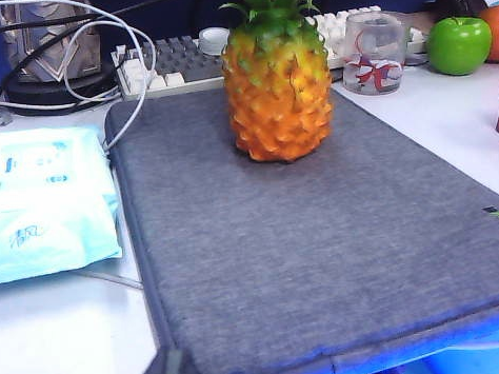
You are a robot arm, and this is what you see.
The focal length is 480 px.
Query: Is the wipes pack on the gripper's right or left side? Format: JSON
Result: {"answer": "left"}
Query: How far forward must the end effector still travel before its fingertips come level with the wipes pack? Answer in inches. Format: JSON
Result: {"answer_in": 8.5}
